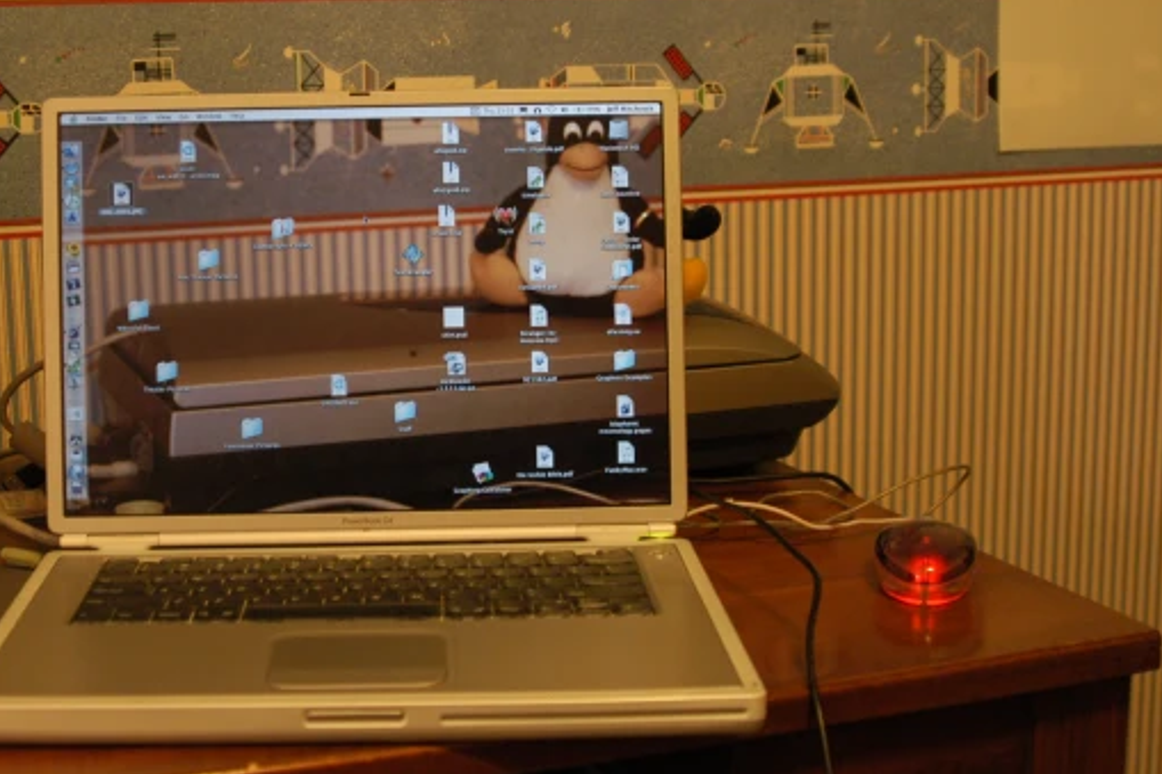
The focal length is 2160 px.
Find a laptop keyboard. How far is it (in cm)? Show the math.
Location: (366, 585)
Opposite edges: (87, 594), (644, 585)
Size in the image = sqrt((644 - 87)^2 + (594 - 585)^2) = 557 px
Real size: about 26.0 cm
Depth = focal length * real size / size in the image = 2160 * 26.0 / 557 = 100.8 cm
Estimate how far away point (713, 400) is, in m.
1.186
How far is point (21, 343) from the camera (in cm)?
133.9
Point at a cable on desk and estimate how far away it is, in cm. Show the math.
Location: (845, 505)
Opposite edges: (688, 514), (964, 485)
Size in the image = sqrt((964 - 688)^2 + (514 - 485)^2) = 278 px
Real size: about 15.0 cm
Depth = focal length * real size / size in the image = 2160 * 15.0 / 278 = 116.5 cm
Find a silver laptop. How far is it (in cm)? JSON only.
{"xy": [364, 430], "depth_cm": 108.8}
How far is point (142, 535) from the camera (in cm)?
107.0
